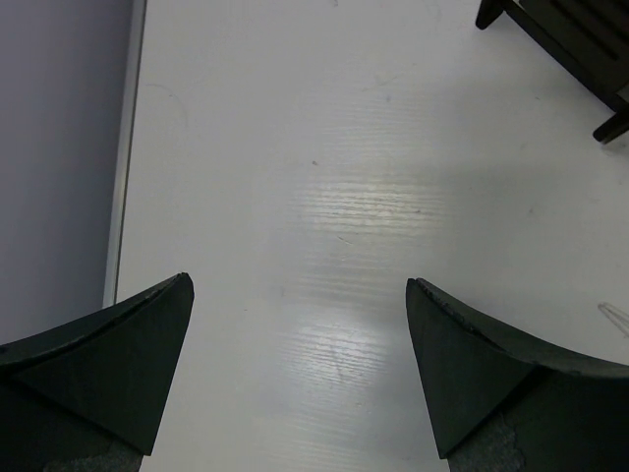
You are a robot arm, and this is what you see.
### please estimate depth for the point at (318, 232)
It's 26.7 centimeters away.

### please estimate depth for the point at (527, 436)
It's 6.6 centimeters away.

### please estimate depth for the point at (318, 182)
It's 26.9 centimeters away.

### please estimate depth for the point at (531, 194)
It's 23.4 centimeters away.

